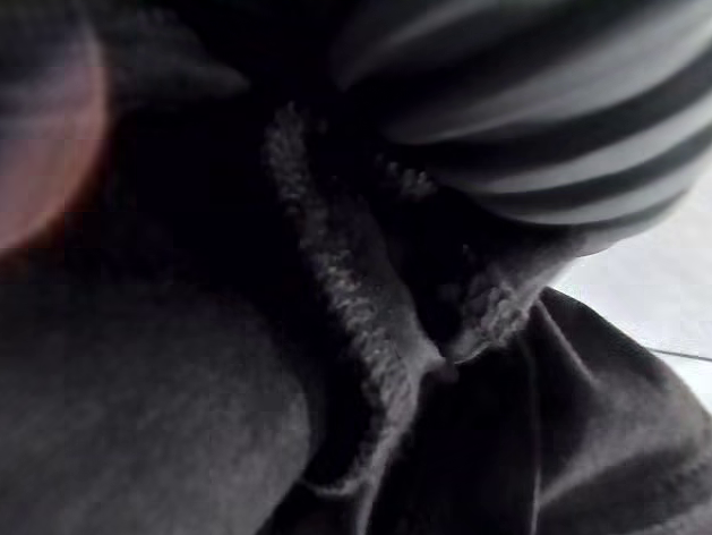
Distance, the surface at (266, 347) to the surface at (674, 333)? [centimetres]
91.6

closer one? the surface at (548, 272) / the surface at (674, 333)
surface at (548, 272)

Please tell me the depth of the surface at (266, 347) as seen from the camera. [centimetres]
5.1

Give the depth of the surface at (66, 351) relative to the camera. [centimetres]
3.8

Along the viewing direction, how far away is the surface at (546, 246)? [centimetres]
6.2

Which is at less depth: the surface at (660, 320) or the surface at (638, 65)?
surface at (638, 65)

